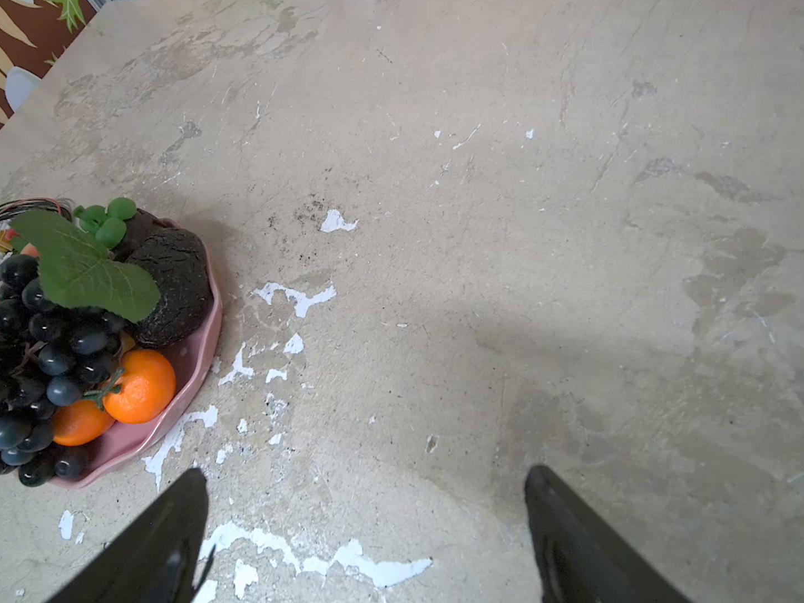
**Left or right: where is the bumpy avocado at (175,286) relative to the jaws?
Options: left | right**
left

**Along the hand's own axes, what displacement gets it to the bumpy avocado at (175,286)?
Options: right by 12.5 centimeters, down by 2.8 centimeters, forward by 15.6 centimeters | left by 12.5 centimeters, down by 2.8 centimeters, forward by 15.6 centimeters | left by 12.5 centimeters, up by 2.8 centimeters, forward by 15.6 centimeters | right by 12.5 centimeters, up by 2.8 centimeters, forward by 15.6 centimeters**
left by 12.5 centimeters, down by 2.8 centimeters, forward by 15.6 centimeters

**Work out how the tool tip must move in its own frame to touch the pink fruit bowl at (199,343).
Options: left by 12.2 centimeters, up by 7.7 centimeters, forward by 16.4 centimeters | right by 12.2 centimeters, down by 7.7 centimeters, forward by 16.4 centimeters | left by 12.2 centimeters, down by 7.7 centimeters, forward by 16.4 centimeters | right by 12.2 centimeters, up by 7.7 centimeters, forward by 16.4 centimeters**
left by 12.2 centimeters, down by 7.7 centimeters, forward by 16.4 centimeters

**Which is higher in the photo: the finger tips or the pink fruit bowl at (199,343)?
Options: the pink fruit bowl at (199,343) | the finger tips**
the pink fruit bowl at (199,343)

